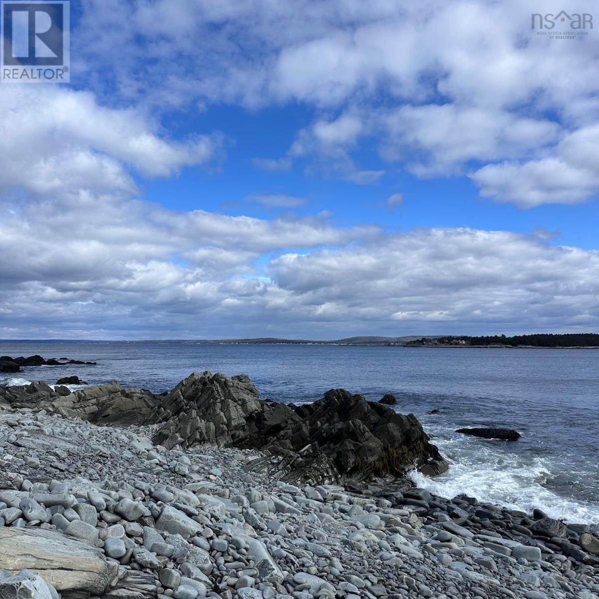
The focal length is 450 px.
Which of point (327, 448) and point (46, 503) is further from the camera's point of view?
point (327, 448)

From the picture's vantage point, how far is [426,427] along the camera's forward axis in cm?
2589

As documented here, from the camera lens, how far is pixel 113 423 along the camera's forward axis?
24312 mm

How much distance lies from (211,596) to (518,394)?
135 ft

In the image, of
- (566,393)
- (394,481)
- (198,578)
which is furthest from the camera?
(566,393)

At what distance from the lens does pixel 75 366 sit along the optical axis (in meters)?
76.6

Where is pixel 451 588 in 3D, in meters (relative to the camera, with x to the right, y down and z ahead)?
(2.52, 4.78, 7.39)

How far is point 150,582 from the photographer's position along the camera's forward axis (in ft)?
19.4

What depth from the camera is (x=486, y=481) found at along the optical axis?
16.1 m

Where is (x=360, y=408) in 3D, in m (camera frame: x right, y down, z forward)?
(3.04, 5.40, 22.27)

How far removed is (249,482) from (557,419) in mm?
23308

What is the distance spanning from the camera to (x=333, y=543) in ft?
27.8

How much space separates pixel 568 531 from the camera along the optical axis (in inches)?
456

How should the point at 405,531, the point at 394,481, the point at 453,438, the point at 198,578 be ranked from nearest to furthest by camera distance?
the point at 198,578 → the point at 405,531 → the point at 394,481 → the point at 453,438

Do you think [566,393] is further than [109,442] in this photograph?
Yes

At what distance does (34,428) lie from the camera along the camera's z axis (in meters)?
15.4

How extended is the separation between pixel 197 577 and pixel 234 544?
109 centimetres

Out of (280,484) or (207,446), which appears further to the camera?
(207,446)

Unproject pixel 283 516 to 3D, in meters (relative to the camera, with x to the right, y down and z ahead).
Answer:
(-0.35, 4.71, 9.72)

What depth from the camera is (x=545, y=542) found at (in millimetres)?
11148

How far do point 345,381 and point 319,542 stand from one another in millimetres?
46383

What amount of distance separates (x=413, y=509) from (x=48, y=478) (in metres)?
9.24

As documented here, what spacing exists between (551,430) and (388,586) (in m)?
22.4
